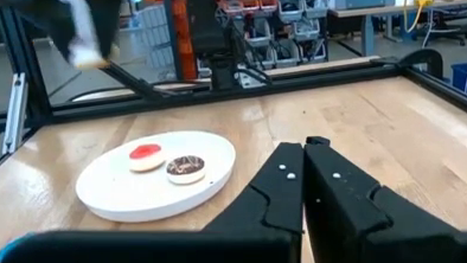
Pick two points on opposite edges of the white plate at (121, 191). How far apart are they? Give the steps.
Physical size ≈ 18.4 cm
Edges: (78, 196), (235, 157)
Size in pixels = sqrt((235 - 78)^2 + (196 - 157)^2) = 162 px
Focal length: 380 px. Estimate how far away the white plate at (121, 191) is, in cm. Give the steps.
Distance = focal length * physical size / size in pixels = 380 * 18.4 / 162 = 43.2 cm
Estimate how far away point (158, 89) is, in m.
0.761
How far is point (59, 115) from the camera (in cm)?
72.3
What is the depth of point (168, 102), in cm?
73.6
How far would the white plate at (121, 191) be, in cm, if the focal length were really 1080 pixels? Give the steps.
Distance = focal length * physical size / size in pixels = 1080 * 18.4 / 162 = 122.7 cm
